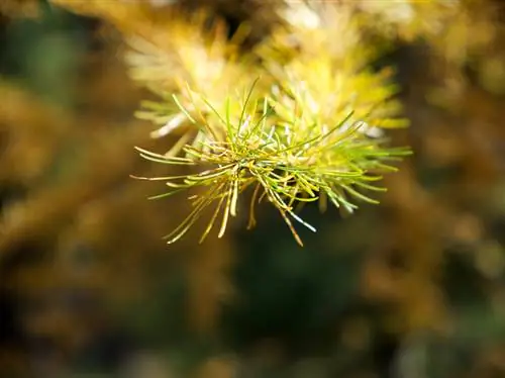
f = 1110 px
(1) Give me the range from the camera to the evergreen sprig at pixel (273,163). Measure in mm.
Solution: 263 millimeters
